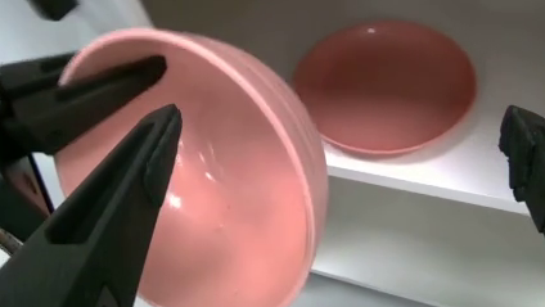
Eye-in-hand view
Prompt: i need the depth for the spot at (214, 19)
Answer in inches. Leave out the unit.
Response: 19.7

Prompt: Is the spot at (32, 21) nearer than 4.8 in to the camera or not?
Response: Nope

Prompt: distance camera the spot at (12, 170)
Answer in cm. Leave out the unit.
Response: 18.6

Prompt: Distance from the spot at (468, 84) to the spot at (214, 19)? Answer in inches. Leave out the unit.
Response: 11.9

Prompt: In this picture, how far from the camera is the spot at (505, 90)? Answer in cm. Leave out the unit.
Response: 36.3

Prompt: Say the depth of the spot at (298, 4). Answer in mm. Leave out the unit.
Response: 488

